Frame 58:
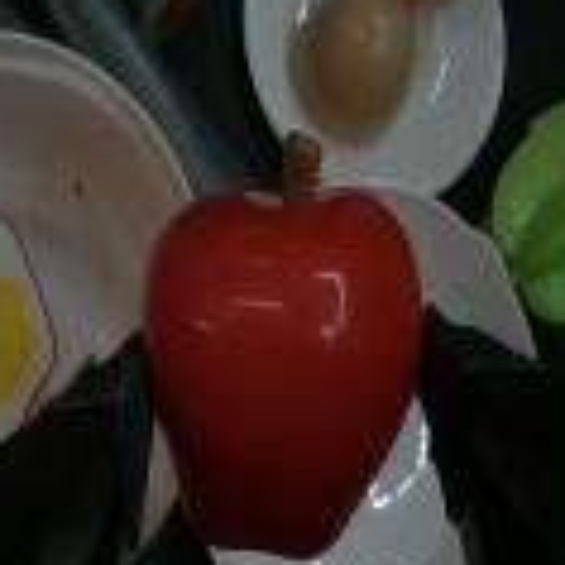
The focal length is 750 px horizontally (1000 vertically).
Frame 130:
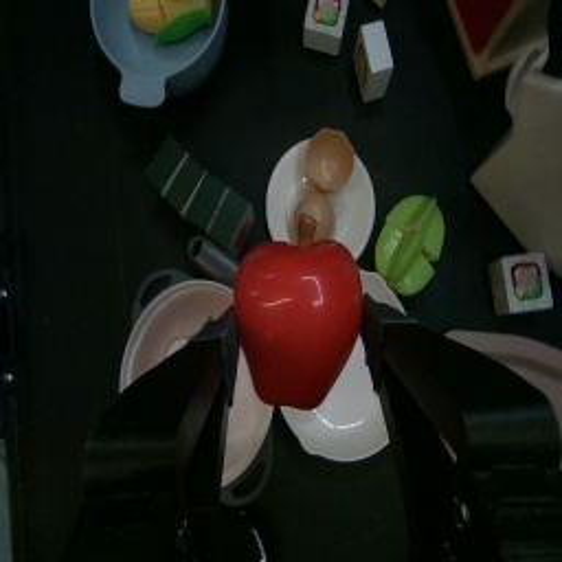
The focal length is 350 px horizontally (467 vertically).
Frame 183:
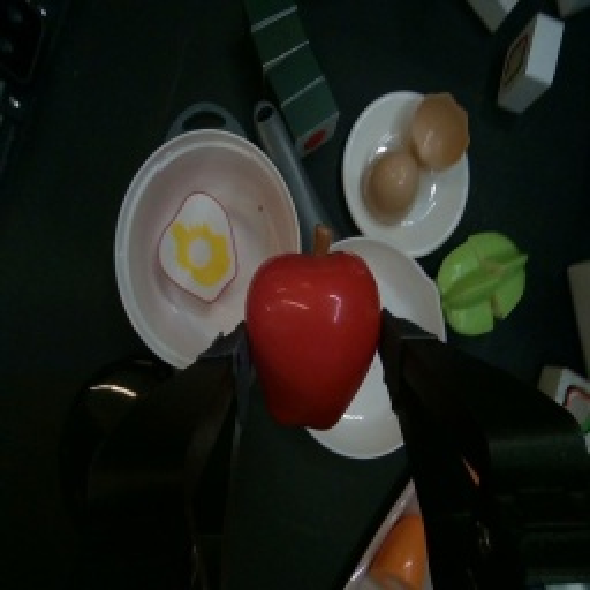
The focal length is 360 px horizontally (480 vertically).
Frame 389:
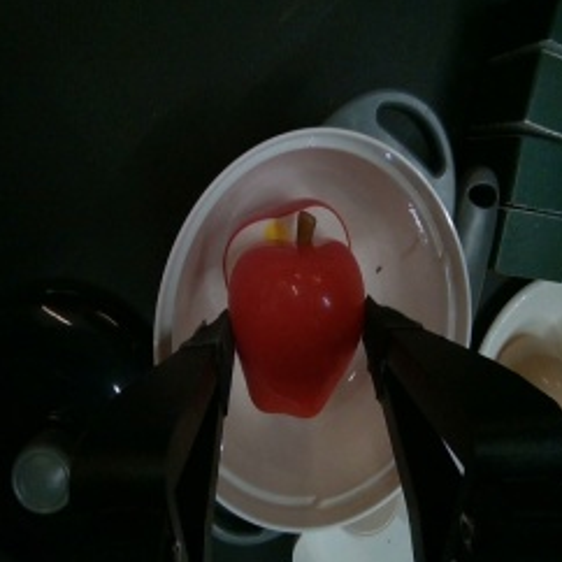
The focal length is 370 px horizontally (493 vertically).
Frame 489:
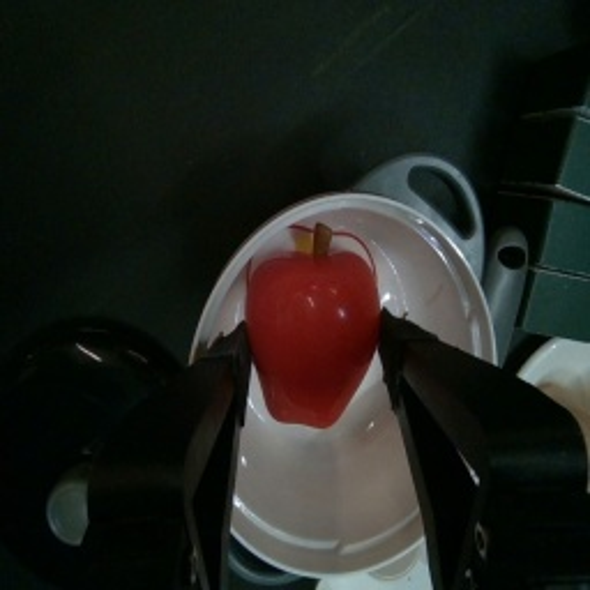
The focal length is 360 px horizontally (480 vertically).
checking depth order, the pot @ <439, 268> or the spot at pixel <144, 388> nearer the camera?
the pot @ <439, 268>

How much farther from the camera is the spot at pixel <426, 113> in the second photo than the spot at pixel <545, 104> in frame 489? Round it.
0.19 m

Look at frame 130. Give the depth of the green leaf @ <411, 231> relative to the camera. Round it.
0.30 m

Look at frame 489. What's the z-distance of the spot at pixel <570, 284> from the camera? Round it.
0.15 m

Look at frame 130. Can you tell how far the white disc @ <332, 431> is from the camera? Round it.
0.28 m

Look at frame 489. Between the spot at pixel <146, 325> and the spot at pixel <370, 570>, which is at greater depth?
the spot at pixel <146, 325>

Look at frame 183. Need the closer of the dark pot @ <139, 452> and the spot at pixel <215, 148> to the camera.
the dark pot @ <139, 452>

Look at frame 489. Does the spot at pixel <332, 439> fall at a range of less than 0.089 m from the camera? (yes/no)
no

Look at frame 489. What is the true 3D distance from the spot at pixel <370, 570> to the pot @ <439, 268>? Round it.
0.10 m

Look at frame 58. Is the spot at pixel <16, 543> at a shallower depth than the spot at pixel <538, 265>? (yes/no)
yes

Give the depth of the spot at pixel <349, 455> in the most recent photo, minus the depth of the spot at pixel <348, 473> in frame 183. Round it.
-0.10 m

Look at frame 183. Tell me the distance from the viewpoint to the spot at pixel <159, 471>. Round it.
0.07 m

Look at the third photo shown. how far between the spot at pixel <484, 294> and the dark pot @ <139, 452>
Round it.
0.26 m

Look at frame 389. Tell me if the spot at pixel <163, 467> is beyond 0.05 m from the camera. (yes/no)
yes

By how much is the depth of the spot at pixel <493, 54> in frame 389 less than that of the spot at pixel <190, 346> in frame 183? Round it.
0.08 m

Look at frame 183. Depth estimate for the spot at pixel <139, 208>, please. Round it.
0.23 m

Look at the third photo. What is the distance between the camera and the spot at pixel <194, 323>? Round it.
0.26 m

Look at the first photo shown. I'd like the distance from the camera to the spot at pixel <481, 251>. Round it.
0.27 m

